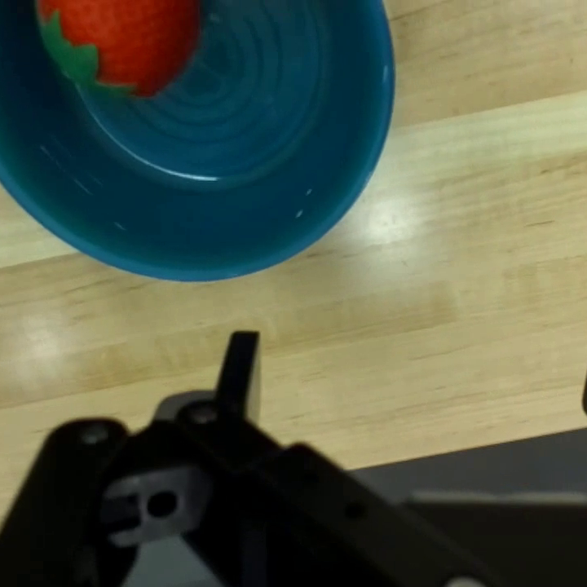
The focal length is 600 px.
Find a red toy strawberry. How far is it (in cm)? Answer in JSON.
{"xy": [119, 41], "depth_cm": 17.4}
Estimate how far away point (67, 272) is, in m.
0.273
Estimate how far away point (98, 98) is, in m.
0.225
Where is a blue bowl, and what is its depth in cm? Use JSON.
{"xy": [191, 182], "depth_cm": 24.3}
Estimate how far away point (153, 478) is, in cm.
10.9
